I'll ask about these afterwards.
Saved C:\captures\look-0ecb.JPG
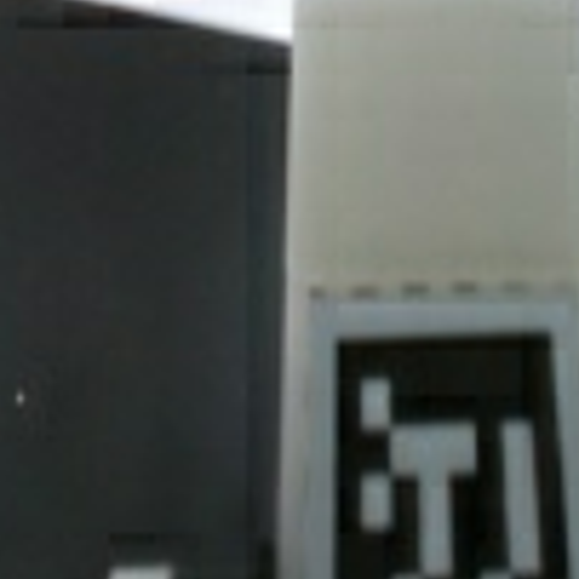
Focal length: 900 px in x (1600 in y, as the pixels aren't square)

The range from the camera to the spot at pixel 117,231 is 24.2 centimetres.
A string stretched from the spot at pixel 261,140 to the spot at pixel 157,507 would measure 12.1 centimetres.
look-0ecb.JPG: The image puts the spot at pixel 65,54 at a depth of 20.9 centimetres.
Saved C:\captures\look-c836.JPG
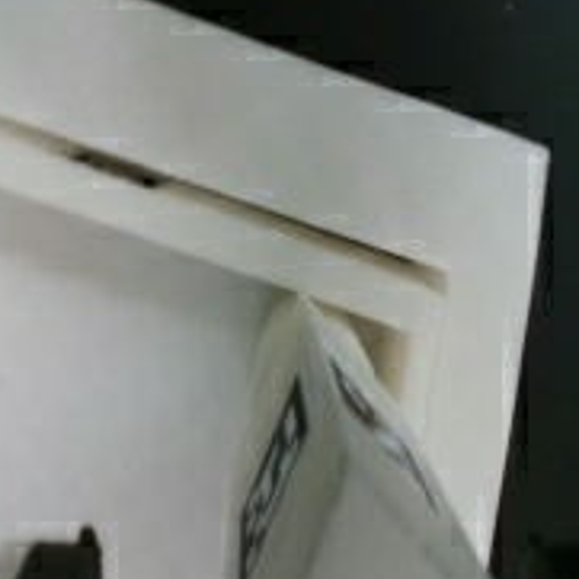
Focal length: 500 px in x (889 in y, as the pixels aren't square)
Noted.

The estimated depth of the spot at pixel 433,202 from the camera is 11.9 centimetres.
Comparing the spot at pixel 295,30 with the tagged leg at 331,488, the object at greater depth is the spot at pixel 295,30.
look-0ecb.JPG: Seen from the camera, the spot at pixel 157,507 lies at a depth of 31.9 centimetres.
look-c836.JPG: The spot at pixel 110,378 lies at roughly 14.5 centimetres from the camera.
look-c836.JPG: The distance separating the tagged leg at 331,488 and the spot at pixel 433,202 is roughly 7.2 centimetres.
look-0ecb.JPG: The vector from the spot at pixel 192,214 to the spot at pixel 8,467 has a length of 10.3 centimetres.
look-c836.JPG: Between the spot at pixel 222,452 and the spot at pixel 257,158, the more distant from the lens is the spot at pixel 222,452.
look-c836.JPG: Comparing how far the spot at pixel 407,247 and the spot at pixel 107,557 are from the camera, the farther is the spot at pixel 107,557.
